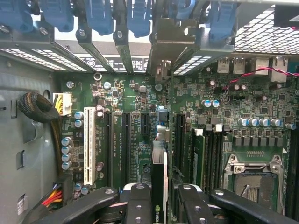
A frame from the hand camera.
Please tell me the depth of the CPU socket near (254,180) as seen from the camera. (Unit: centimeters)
Roughly 22.3 cm.
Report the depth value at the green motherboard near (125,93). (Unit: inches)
Roughly 8.3 in.
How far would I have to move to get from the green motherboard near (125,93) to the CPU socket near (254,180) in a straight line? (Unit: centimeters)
Roughly 18.9 cm.
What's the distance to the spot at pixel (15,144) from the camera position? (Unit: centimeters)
Roughly 14.5 cm.
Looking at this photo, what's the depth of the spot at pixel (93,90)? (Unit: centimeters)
Roughly 20.9 cm.
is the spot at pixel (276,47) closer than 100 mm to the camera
No.
